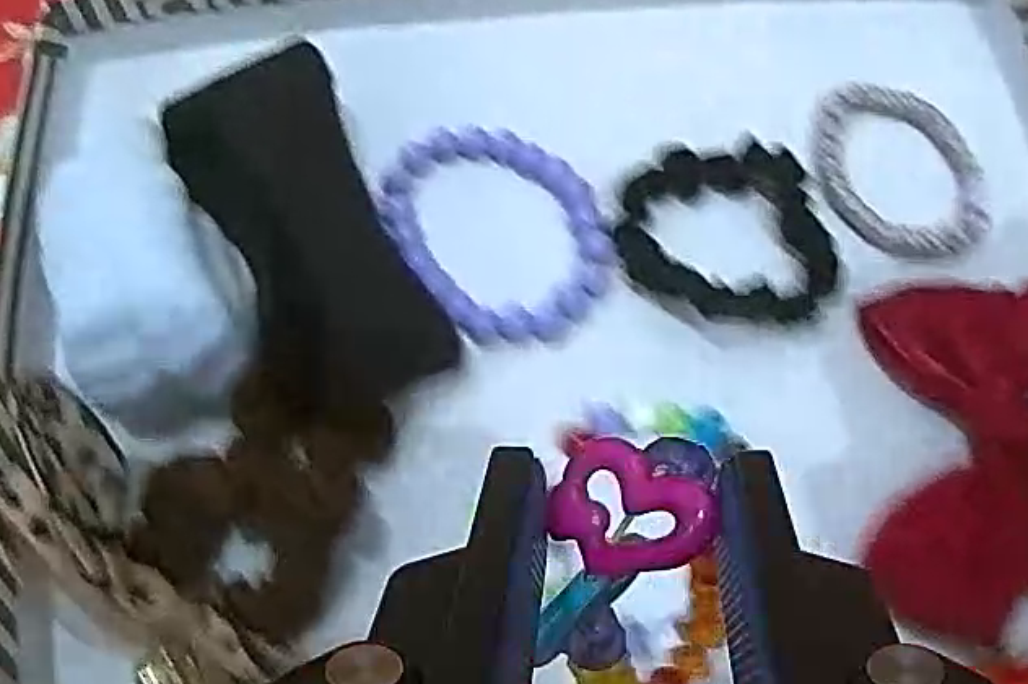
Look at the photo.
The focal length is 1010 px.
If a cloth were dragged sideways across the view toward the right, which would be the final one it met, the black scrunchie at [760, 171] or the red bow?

the red bow

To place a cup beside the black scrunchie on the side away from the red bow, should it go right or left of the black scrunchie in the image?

left

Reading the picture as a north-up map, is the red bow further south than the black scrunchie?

yes

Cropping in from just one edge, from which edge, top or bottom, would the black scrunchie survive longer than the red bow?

bottom

